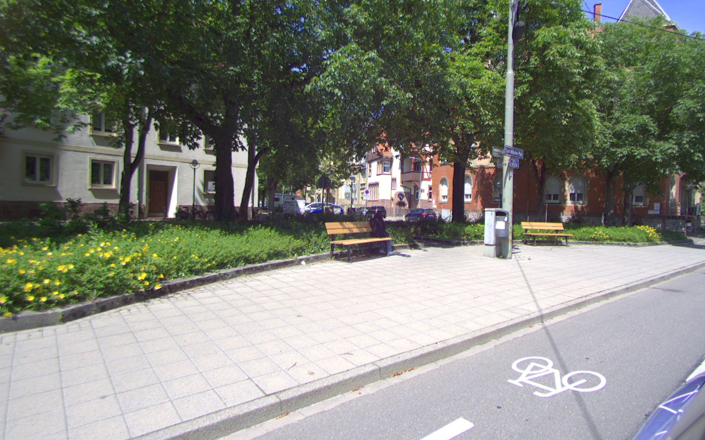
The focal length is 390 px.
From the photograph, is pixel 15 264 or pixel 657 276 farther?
pixel 657 276

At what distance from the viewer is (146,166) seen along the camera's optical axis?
25.2m

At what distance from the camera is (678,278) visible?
9.39m

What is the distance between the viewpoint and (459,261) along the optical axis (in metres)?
9.56

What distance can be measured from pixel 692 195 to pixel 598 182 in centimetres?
1227

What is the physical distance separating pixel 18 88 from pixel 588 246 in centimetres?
1731

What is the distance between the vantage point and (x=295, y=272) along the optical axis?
713cm

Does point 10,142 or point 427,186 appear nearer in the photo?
point 10,142

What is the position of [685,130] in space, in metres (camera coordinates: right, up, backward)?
(17.19, 4.45, -20.09)

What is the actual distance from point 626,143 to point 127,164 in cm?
2527

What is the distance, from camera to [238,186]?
29161mm

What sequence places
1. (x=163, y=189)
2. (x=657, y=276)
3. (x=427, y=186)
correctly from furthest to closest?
(x=427, y=186), (x=163, y=189), (x=657, y=276)

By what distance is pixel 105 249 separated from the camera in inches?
214

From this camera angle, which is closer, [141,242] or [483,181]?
[141,242]

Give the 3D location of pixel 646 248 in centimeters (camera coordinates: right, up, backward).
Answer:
(1119, -105, -1493)

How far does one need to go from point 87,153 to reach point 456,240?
21.3 metres

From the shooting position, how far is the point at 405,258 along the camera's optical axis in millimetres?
9573

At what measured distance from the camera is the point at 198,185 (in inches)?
1076

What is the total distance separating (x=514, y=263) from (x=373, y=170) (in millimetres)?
54984

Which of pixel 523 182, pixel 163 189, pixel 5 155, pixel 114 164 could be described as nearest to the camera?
pixel 5 155

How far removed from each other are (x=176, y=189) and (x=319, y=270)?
22.2 metres

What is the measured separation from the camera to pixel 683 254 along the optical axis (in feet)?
45.2

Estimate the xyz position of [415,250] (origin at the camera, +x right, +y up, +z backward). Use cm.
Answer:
(177, -82, -1102)
